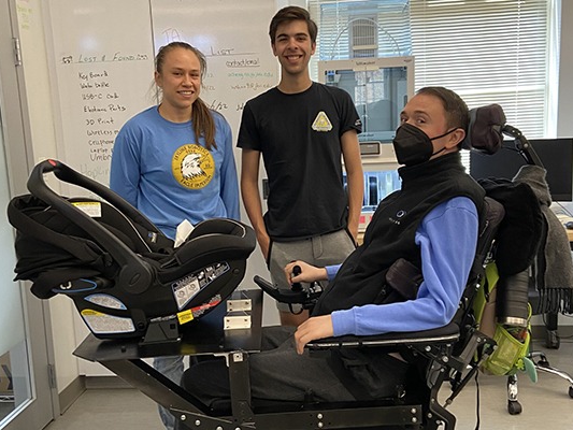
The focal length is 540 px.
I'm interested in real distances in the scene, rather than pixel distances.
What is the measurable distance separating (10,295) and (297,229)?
1341 millimetres

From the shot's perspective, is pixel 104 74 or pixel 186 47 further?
pixel 104 74

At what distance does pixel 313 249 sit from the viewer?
7.47ft

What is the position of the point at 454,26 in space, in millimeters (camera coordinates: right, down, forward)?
(1077, -1212, 3504)

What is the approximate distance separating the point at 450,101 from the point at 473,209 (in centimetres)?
32

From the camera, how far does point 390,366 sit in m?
1.42

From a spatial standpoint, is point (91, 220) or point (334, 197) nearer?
point (91, 220)

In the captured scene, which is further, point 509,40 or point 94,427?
point 509,40

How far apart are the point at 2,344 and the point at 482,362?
2.00 m

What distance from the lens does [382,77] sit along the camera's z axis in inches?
120

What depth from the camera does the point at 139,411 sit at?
9.15ft

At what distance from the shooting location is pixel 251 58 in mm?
2879

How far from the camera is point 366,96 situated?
3090mm

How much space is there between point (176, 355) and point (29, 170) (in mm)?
1741

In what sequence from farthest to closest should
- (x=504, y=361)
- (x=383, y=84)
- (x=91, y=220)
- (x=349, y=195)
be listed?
(x=383, y=84)
(x=349, y=195)
(x=504, y=361)
(x=91, y=220)

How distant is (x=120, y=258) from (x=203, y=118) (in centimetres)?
96

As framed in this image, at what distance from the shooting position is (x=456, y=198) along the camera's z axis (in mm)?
1358

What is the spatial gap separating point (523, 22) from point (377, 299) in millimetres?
2795

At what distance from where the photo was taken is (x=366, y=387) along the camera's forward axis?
1.40 metres

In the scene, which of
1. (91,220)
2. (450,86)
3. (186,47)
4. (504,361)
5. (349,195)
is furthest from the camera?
(450,86)

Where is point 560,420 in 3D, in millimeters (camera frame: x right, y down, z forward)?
(1271, 955, 2533)

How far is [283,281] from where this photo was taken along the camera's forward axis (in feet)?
7.66

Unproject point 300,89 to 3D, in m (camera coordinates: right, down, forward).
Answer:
(0.06, -0.53, 2.30)
